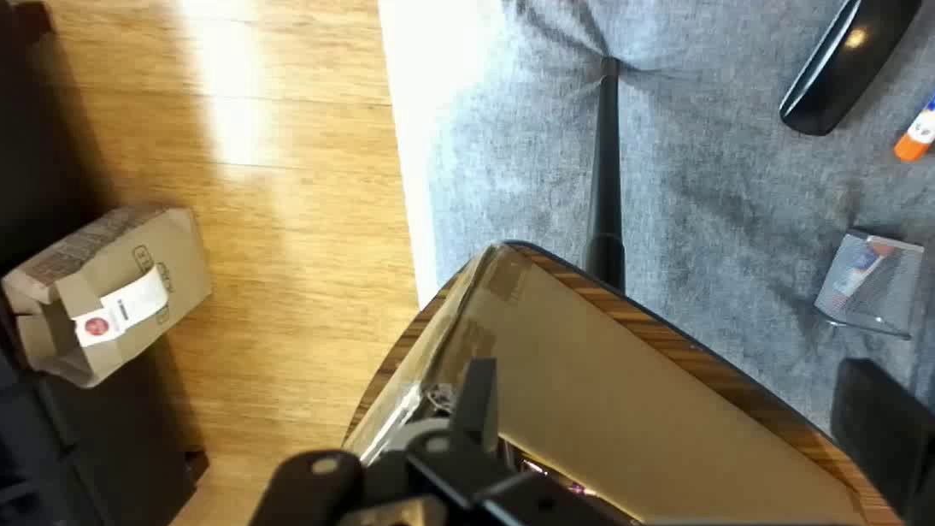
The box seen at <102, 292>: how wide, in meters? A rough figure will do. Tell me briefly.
Roughly 0.25 m.
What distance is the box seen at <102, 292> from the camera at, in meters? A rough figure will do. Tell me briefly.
Estimated at 1.14 m.
